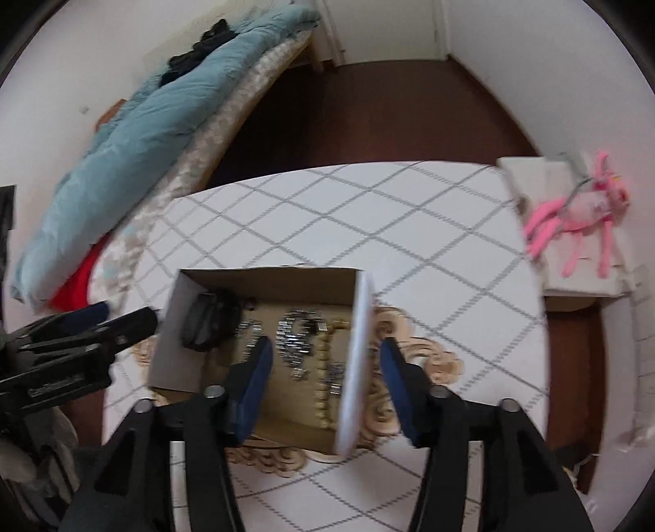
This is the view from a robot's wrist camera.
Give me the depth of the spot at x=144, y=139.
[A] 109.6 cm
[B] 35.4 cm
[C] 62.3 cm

B

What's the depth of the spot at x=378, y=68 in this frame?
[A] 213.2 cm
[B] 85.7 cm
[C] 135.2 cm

C

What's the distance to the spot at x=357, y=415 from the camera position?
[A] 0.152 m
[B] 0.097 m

A

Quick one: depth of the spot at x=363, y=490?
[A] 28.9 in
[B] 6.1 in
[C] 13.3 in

B

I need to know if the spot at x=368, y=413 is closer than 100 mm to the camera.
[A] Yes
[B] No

B

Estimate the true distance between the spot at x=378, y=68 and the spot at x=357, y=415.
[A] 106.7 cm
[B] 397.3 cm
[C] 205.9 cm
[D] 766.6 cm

C

